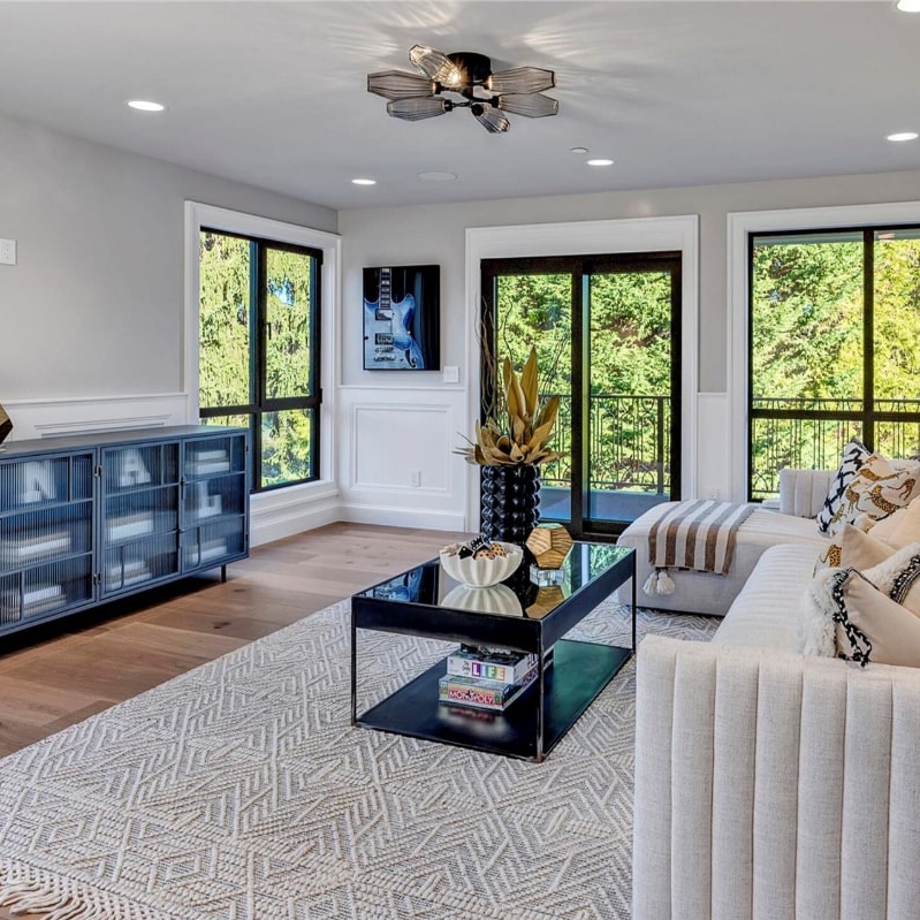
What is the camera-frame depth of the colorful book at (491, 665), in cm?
287.5
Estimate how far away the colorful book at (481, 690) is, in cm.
288.3
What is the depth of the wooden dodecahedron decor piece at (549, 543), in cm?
313.5
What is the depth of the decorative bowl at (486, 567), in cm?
276.8
